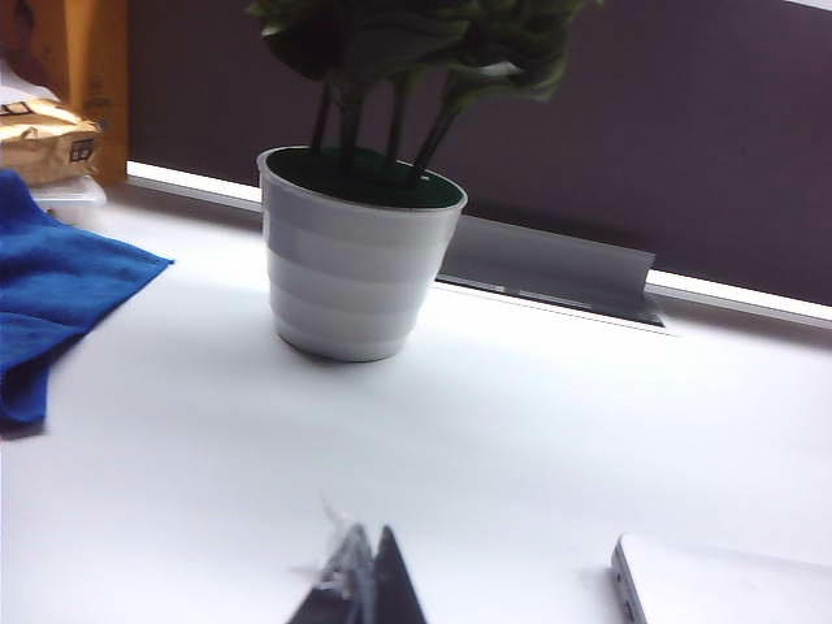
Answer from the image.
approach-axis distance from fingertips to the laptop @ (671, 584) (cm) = 13
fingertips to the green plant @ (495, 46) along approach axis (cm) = 31
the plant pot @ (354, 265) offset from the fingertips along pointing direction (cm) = 30
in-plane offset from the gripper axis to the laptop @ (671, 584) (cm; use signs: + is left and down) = -13, 18
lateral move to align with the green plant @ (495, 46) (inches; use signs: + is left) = -2
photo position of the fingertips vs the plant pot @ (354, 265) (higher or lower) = lower
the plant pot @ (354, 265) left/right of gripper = left
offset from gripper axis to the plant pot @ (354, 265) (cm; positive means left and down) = 4, 9
